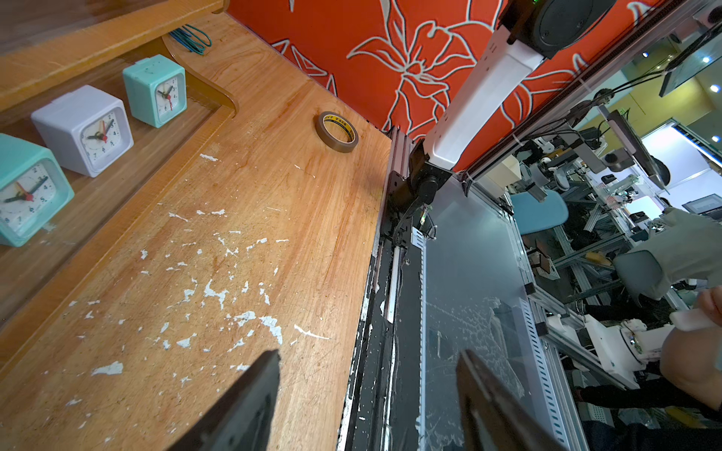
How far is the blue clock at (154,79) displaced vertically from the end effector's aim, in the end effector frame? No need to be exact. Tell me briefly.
Estimate: 9 cm up.
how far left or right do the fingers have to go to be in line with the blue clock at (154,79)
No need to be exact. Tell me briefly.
Roughly 24 cm left for the blue clock at (154,79).
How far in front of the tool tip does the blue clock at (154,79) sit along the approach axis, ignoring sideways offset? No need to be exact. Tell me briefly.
Something like 26 cm.
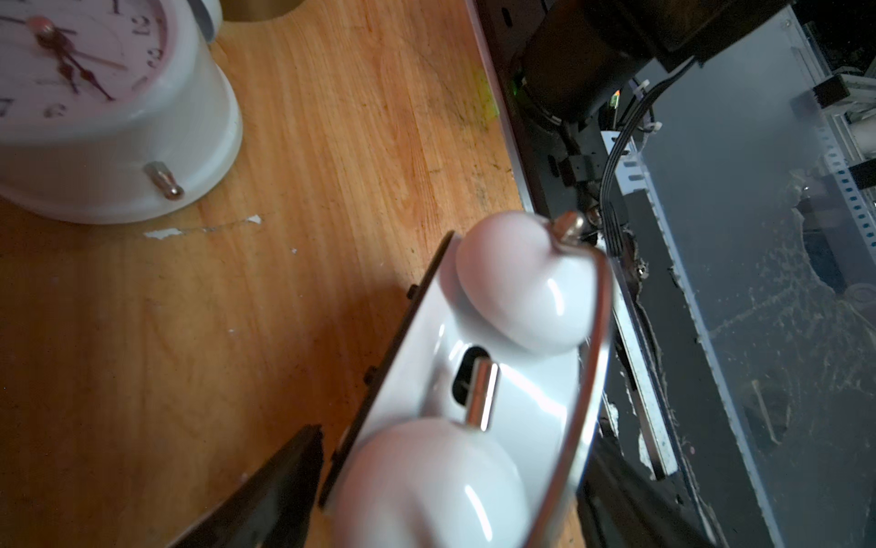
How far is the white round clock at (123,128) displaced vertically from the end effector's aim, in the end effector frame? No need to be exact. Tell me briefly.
Estimate: 8 cm up.
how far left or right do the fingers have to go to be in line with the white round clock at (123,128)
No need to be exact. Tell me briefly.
Roughly 10 cm left for the white round clock at (123,128).
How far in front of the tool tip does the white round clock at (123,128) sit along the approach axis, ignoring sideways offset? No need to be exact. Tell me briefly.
Something like 4 cm.
